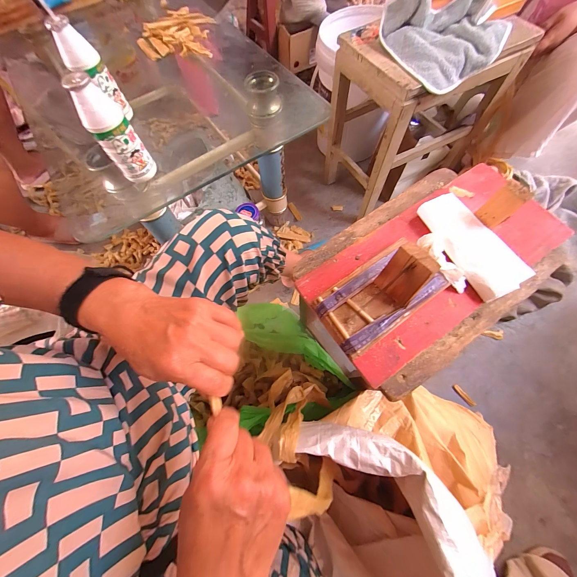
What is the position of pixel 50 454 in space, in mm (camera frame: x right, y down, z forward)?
(-180, 125, 188)

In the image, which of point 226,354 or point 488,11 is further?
point 488,11

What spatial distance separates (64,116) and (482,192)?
138.9 cm

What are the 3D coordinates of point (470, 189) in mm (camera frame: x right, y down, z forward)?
(290, -158, 396)

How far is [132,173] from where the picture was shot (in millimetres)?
392

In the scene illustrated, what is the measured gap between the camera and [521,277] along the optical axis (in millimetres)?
319

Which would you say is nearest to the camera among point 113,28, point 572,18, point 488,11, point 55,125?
point 488,11

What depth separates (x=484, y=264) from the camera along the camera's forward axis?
32.7cm

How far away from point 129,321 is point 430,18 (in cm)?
76.4

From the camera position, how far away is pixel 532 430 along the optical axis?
0.638 m

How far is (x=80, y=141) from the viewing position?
1.018m

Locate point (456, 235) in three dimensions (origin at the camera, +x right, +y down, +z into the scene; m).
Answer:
(0.229, -0.072, 0.340)

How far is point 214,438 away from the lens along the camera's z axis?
0.197 m

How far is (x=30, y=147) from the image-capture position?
0.962m

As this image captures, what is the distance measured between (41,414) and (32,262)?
0.145 meters

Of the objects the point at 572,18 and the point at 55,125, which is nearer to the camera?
the point at 572,18

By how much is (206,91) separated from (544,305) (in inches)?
55.81

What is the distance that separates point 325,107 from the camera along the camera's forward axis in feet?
1.505

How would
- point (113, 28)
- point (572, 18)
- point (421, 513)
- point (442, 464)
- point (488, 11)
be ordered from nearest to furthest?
point (421, 513), point (442, 464), point (488, 11), point (572, 18), point (113, 28)

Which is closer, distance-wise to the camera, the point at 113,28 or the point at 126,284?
the point at 126,284

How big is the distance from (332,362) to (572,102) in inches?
30.91

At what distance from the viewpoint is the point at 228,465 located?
18.2cm

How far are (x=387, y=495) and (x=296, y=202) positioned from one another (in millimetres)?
884
